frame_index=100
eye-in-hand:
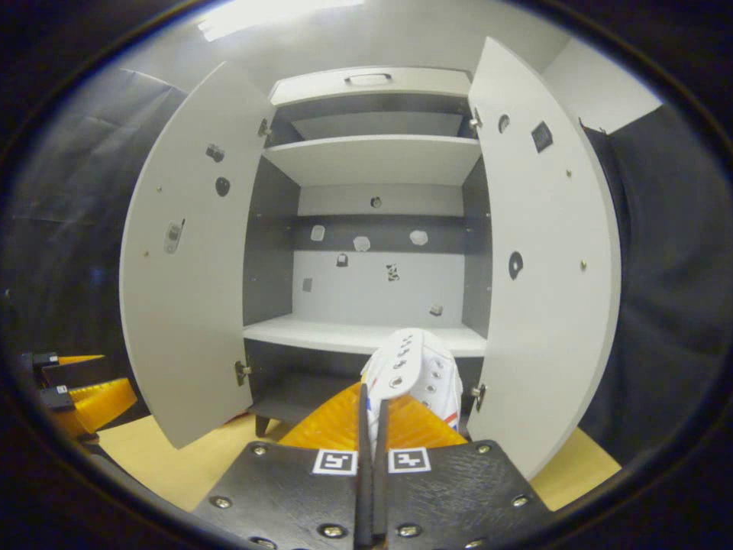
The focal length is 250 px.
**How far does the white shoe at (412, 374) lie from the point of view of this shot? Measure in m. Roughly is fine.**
0.12 m

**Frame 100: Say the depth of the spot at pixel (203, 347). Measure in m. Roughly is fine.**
0.32 m

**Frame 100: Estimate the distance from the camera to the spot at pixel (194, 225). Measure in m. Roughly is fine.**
0.30 m

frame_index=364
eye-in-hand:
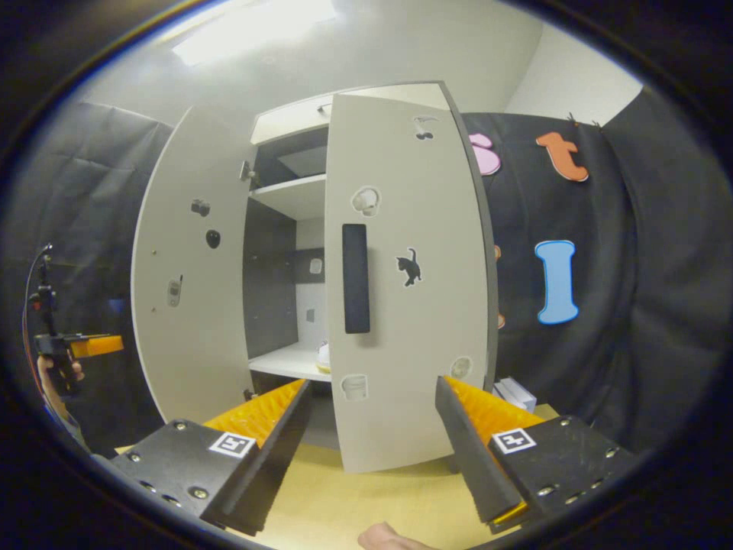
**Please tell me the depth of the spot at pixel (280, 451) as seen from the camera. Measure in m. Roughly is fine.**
0.07 m

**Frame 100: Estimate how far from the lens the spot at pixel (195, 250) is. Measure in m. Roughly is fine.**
0.31 m

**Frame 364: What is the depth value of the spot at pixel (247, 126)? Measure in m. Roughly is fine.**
0.46 m

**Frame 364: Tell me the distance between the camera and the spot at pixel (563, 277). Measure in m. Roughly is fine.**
0.63 m

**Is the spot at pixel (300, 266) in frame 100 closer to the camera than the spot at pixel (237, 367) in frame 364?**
no

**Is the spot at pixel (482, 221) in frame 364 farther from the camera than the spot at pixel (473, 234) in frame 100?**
no

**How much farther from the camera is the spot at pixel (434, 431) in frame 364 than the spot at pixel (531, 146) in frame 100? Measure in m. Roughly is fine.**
0.13 m

